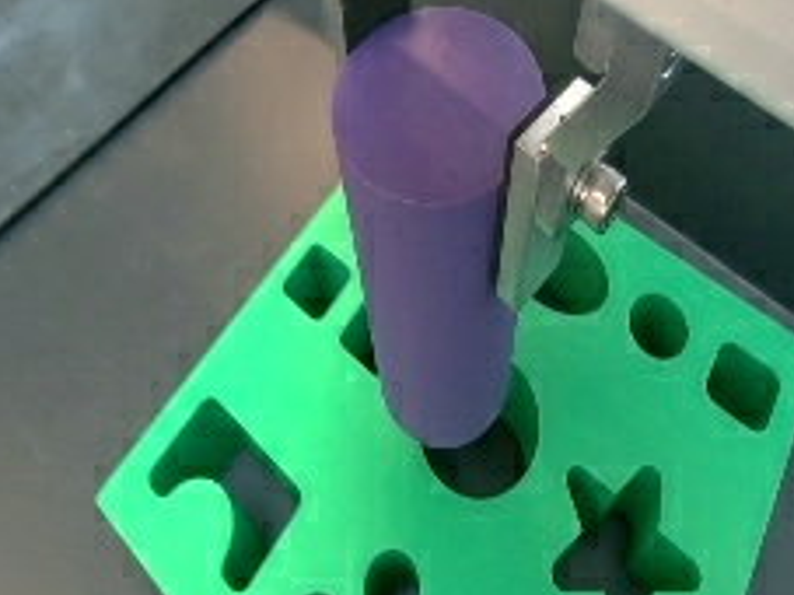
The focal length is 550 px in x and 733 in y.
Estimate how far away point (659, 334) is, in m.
0.273
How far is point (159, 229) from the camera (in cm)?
35.6
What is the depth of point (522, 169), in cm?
11.3
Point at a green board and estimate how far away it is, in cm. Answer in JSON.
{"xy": [348, 586], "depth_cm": 21.3}
